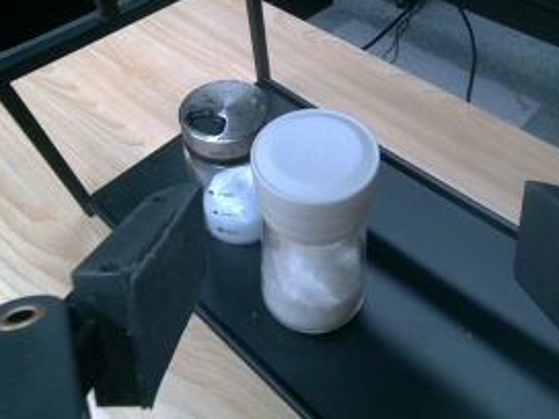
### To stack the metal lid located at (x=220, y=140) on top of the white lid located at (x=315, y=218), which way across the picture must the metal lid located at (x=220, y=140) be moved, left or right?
right

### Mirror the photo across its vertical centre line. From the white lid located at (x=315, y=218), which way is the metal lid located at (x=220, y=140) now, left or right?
right

